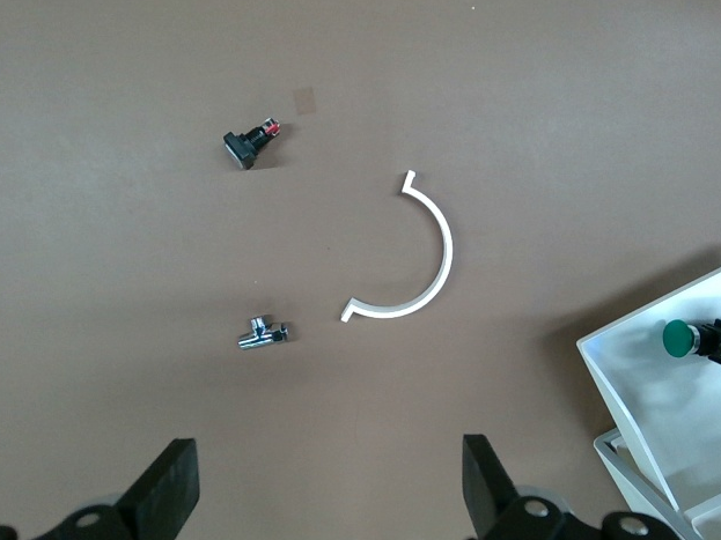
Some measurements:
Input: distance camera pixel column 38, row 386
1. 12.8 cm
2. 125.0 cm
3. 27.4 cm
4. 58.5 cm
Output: 4
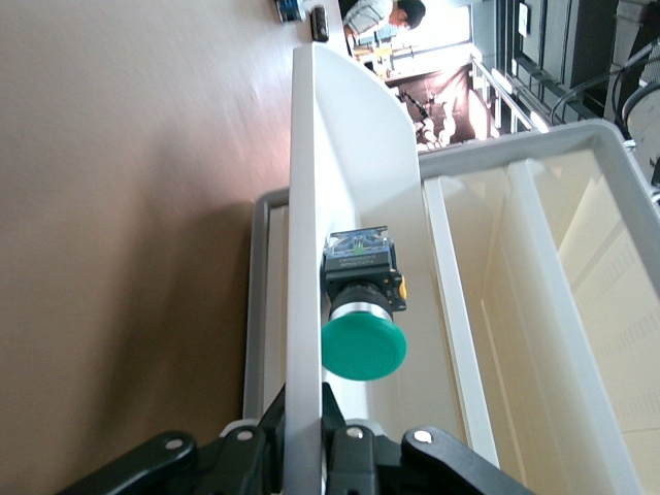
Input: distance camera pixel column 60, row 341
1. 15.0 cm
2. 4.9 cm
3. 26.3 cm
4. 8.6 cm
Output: 1
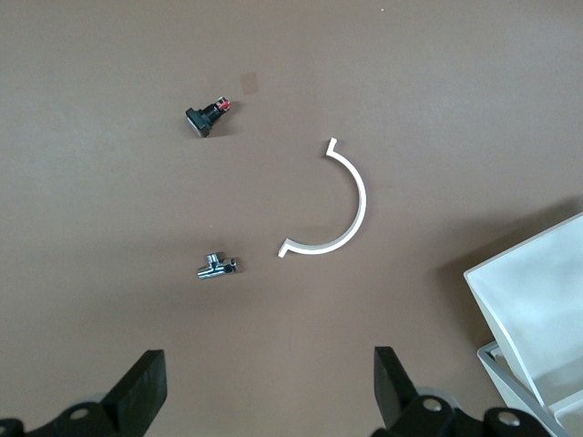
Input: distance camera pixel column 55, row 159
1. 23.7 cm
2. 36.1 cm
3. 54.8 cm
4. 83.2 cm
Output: 3
